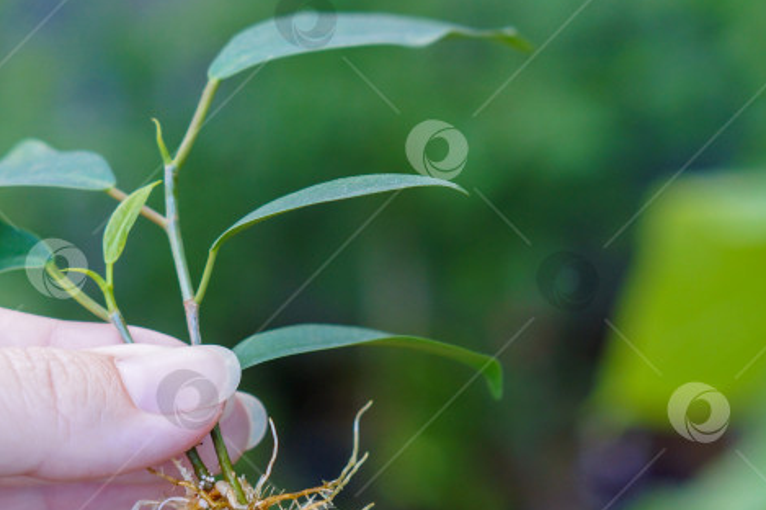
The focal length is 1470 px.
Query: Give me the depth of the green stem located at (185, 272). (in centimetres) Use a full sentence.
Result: The camera's distance to the green stem located at (185, 272) comes out to 20.0 cm.
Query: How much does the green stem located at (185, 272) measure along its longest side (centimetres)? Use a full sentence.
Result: Measured along its longest side, the green stem located at (185, 272) is about 5.6 cm.
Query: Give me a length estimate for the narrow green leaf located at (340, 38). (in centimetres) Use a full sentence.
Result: The actual length of the narrow green leaf located at (340, 38) is close to 4.6 cm.
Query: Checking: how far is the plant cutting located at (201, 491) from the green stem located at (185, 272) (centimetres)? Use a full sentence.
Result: The direct distance between the plant cutting located at (201, 491) and the green stem located at (185, 272) works out to 3.2 cm.
